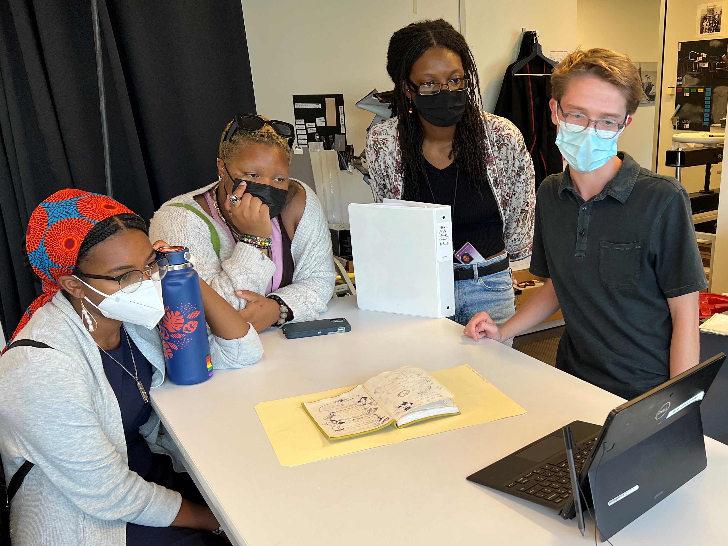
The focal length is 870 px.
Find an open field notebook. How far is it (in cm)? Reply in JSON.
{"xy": [383, 404], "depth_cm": 158.2}
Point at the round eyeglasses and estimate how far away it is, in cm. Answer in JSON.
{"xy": [135, 276], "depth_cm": 161.6}
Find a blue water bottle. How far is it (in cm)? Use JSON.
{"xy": [184, 319], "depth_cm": 170.6}
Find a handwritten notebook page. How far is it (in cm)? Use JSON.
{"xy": [348, 413], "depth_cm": 156.0}
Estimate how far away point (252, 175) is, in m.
2.015
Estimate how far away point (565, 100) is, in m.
1.735
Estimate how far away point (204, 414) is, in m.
1.624
